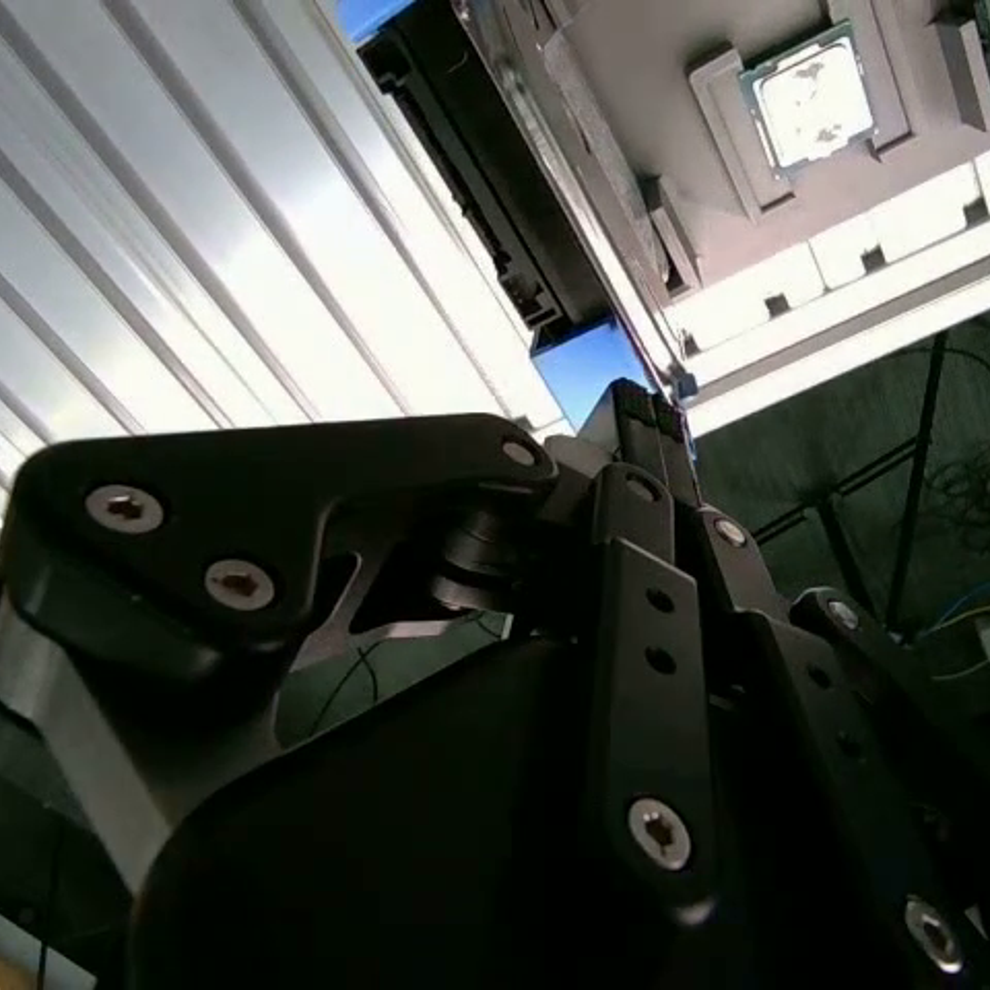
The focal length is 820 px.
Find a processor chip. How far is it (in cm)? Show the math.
Position in the image: (805, 93)
Endpoints: (757, 122), (861, 79)
Span in the image = sqrt((861 - 757)^2 + (122 - 79)^2) = 113 px
True span ≈ 3.6 cm
Depth = focal length * true span / span in the image = 820 * 3.6 / 113 = 26.1 cm
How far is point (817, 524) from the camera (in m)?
1.374
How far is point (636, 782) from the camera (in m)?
0.068
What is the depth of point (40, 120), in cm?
29.9
